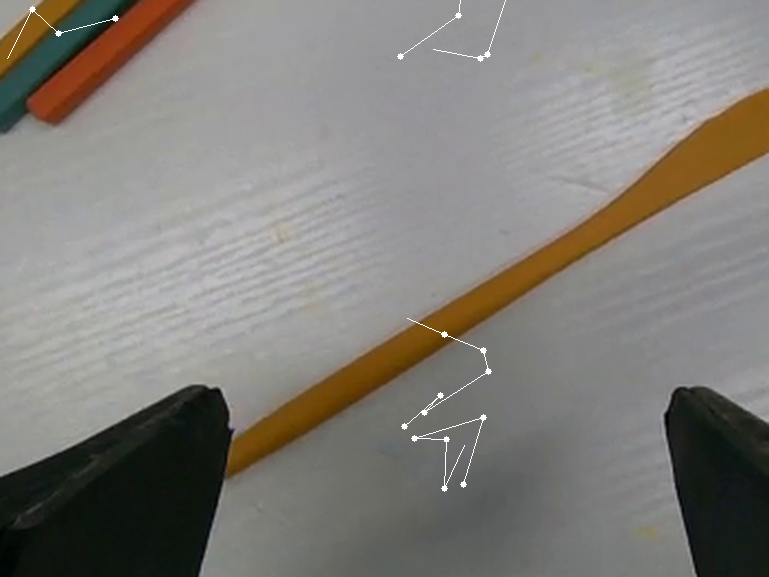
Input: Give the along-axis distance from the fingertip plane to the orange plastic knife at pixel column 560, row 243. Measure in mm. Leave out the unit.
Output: 56
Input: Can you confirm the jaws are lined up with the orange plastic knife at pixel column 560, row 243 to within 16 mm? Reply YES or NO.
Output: NO
